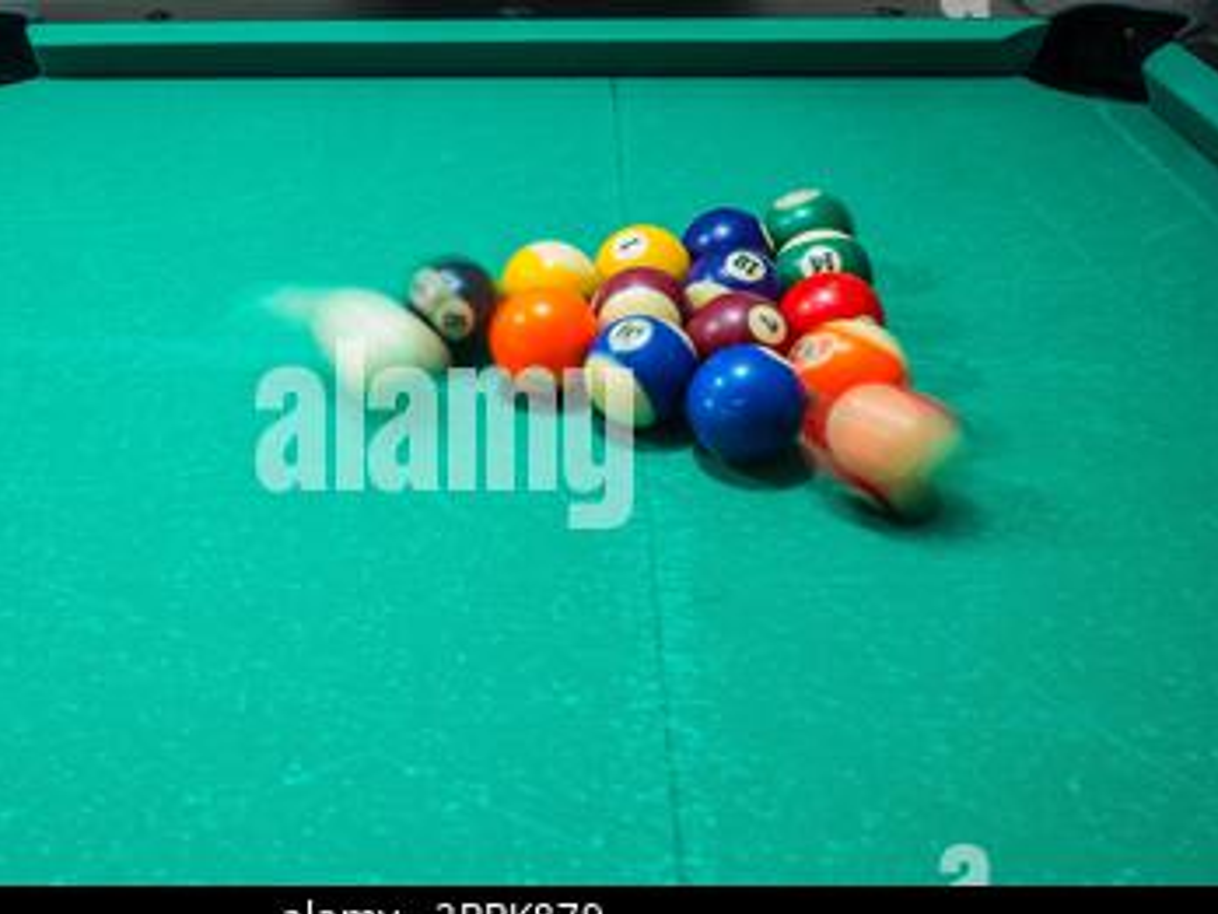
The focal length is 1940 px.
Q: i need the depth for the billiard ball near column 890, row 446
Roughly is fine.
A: Depth: 38 inches.
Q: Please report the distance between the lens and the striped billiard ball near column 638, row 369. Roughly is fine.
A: Around 40 inches.
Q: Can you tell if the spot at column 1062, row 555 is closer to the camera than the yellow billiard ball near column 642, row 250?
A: Yes
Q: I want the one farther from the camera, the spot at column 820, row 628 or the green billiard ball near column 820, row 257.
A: The green billiard ball near column 820, row 257 is the farther one.
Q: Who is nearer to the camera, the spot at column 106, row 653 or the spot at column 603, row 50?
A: The spot at column 106, row 653 is the nearer one.
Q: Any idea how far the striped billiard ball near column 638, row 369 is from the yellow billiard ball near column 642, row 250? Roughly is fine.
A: Somewhere around 6 inches.
